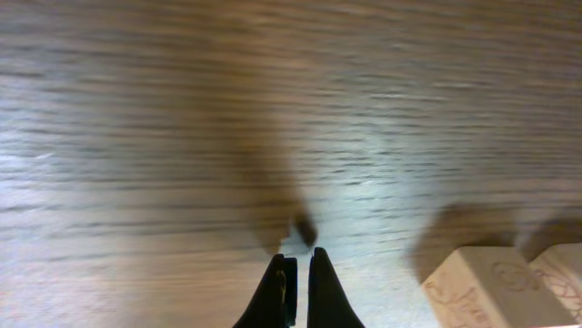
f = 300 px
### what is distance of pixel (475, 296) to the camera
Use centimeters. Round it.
10 centimeters.

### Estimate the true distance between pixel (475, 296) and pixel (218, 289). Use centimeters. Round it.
9 centimeters.

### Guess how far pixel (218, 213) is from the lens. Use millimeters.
82 millimeters.

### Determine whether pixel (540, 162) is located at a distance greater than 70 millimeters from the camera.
Yes.

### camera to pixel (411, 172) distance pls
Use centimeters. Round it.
8 centimeters.

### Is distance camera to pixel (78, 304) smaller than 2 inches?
No.

